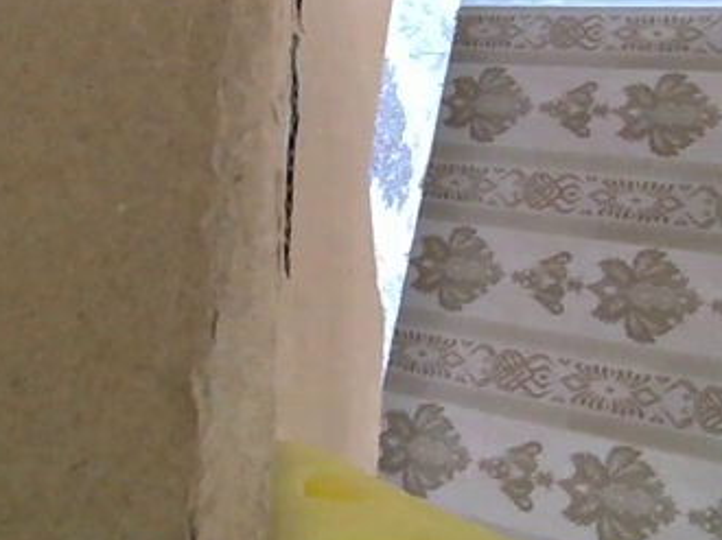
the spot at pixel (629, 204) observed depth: 66.1cm
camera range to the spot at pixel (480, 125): 71.4cm
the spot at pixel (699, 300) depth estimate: 62.9cm
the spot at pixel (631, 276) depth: 64.7cm
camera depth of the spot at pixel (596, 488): 61.7cm
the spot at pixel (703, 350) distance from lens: 62.0cm
